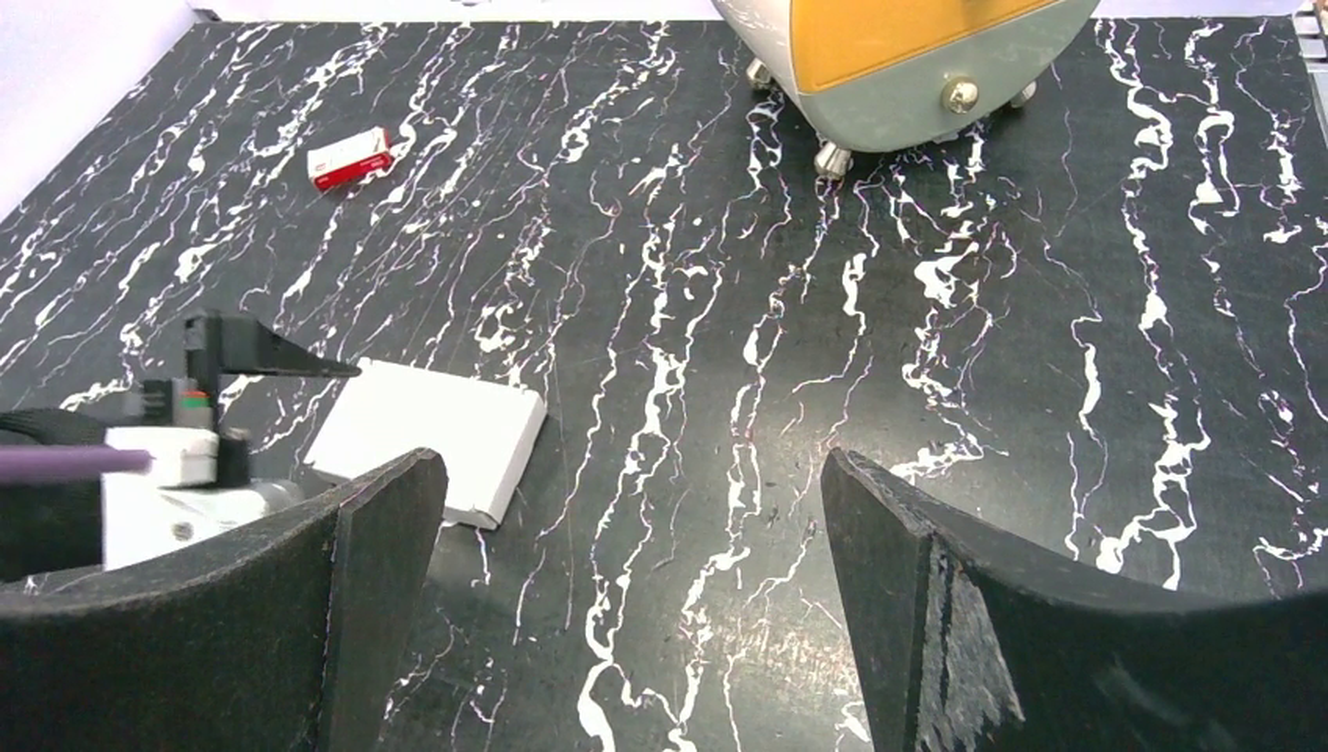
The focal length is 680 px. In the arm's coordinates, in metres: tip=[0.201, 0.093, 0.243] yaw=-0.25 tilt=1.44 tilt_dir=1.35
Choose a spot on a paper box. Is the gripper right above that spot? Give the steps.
Paper box: pixel (431, 431)
Where the gripper would land: (733, 660)
Error right in the image: about -0.172 m
Error up in the image: about 0.133 m
Image right, in the arm's axes = (cos(yaw), sin(yaw)) = (cos(-0.25), sin(-0.25)) = (0.969, -0.247)
Image up, in the arm's axes = (-sin(yaw), cos(yaw)) = (0.247, 0.969)
Move = error right * image right + error up * image up = -0.172 * (0.969, -0.247) + 0.133 * (0.247, 0.969) = (-0.134, 0.171) m
Goal = tip + move = (0.201, 0.093) + (-0.134, 0.171) = (0.067, 0.264) m
Distance to move = sqrt((-0.134)^2 + 0.171^2) = 0.217 m
Lined up (within 0.02 m)? 0.217 >= 0.02, so no
